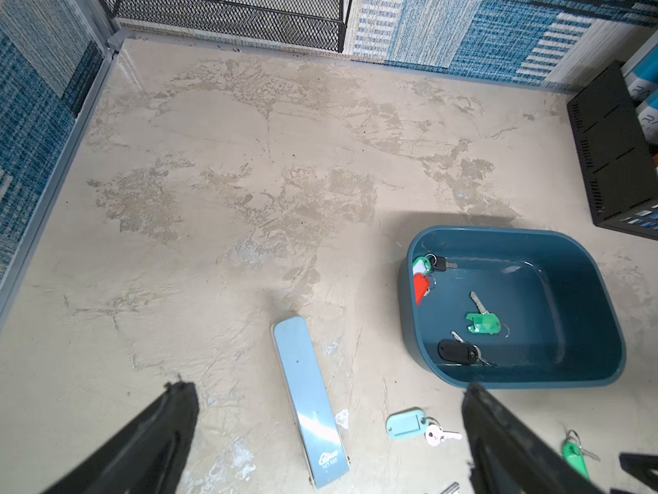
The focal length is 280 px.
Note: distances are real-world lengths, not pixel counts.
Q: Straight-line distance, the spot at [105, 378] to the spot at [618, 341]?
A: 560 millimeters
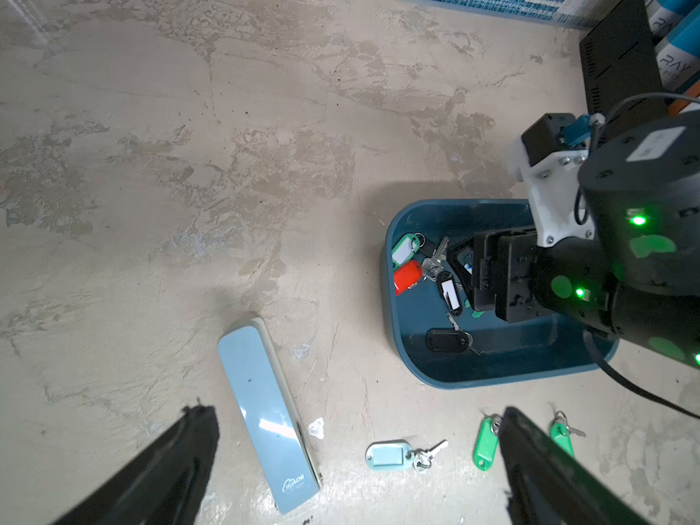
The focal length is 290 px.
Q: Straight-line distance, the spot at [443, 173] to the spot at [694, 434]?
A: 432 millimeters
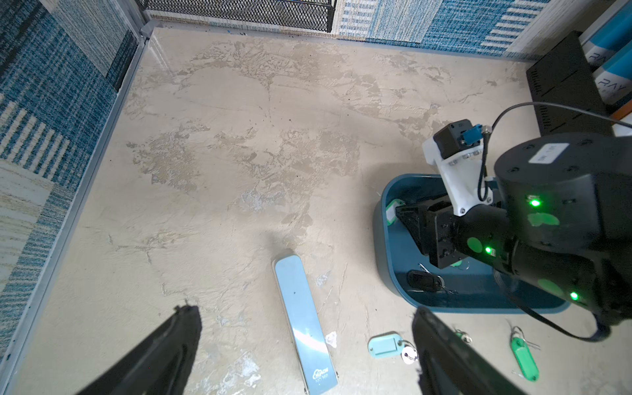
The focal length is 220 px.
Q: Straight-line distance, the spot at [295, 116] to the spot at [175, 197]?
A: 240 millimeters
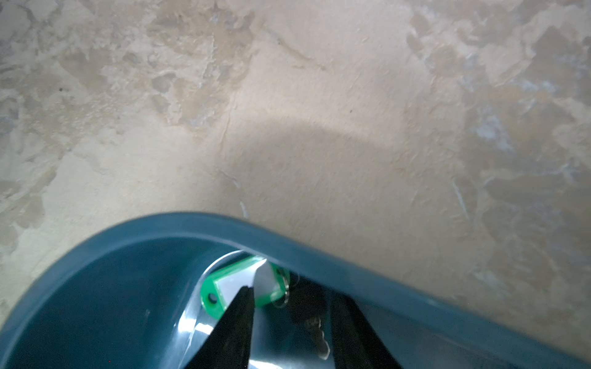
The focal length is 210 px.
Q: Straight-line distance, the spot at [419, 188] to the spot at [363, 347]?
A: 80 millimeters
